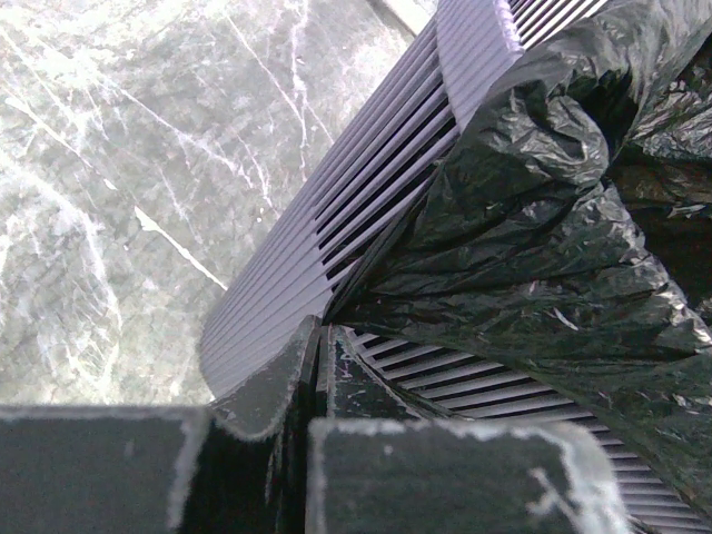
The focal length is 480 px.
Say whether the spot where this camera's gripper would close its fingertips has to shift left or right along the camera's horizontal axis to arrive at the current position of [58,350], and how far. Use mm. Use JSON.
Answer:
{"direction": "left", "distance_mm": 175}

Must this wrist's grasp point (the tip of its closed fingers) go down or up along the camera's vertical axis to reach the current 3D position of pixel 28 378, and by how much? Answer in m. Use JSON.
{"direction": "down", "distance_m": 0.048}

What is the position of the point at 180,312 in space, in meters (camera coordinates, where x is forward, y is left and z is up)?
(0.343, 0.127, -0.033)

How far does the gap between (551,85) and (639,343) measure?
0.07 metres

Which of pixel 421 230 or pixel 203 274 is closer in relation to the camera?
pixel 421 230

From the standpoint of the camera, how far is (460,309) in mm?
138

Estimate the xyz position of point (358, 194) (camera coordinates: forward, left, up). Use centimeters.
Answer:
(19.7, -0.1, 3.0)

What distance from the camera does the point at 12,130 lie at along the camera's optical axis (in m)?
0.32

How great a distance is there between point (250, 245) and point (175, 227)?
2.44 inches

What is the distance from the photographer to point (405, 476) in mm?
31

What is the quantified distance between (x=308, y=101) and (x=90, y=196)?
0.801 feet

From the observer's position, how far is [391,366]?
18.0cm

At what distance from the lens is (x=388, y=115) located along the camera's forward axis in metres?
0.19

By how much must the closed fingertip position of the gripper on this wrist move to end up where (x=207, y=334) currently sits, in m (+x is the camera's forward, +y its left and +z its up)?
(0.186, 0.094, -0.029)

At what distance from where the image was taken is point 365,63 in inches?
22.57

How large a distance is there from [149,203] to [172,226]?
0.080ft

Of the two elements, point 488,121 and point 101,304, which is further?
point 101,304

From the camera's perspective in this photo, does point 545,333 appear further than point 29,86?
No

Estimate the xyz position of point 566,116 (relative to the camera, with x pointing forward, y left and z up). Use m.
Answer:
(0.118, -0.051, 0.037)

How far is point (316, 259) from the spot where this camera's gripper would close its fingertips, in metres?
0.07

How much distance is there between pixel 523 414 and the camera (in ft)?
0.55

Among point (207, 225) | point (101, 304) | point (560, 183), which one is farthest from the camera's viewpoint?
point (207, 225)

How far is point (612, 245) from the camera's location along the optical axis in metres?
0.12

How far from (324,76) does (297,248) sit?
353mm

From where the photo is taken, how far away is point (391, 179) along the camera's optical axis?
18.0 cm

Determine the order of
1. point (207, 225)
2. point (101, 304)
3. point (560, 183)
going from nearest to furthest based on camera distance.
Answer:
point (560, 183)
point (101, 304)
point (207, 225)
